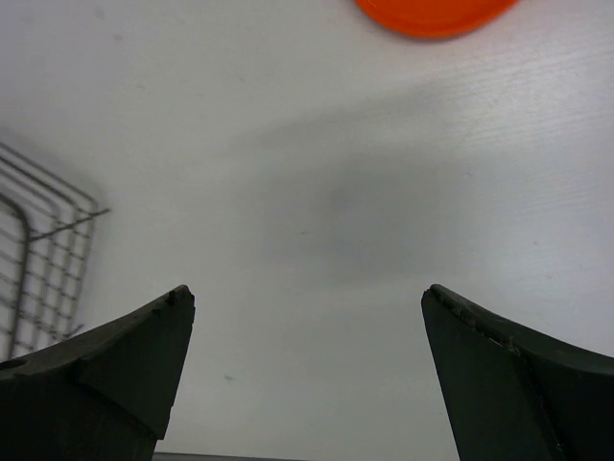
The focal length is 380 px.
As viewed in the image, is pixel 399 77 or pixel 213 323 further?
pixel 213 323

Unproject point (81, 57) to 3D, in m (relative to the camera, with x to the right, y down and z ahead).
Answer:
(-0.225, -0.171, 0.364)

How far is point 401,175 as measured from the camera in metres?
0.311

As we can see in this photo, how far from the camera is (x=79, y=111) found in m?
0.383

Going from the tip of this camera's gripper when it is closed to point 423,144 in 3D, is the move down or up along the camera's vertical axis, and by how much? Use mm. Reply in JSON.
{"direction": "up", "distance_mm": 94}

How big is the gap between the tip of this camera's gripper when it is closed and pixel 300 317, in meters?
0.239

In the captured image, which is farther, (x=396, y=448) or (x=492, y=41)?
(x=396, y=448)

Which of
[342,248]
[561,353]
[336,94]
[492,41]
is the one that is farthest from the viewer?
[342,248]

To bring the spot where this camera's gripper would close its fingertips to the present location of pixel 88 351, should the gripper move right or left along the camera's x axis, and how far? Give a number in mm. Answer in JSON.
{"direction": "left", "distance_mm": 48}

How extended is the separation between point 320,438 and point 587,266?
1.039ft

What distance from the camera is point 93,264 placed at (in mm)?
440

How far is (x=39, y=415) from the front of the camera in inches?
2.52

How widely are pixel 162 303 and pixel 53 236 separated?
41.6 cm

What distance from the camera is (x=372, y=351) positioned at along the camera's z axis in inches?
14.49

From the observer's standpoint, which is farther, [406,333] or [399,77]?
[406,333]

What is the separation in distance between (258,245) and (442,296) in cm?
26.1

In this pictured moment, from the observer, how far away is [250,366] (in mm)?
418

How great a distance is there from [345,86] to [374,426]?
0.337 meters

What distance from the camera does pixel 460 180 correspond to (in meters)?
0.299

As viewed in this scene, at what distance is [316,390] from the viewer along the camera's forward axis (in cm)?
40.2

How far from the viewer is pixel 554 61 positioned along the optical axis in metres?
0.259

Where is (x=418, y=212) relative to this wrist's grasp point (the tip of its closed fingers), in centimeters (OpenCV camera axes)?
(9.2, -4.0, 16.7)

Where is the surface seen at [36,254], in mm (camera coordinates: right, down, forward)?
(-340, 27, 462)

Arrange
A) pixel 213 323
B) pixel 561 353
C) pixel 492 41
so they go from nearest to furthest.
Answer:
pixel 561 353 → pixel 492 41 → pixel 213 323

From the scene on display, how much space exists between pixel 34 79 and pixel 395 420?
51.3 centimetres

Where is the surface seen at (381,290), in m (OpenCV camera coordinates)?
(0.064, 0.053, 0.347)

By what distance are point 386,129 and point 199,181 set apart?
0.184 metres
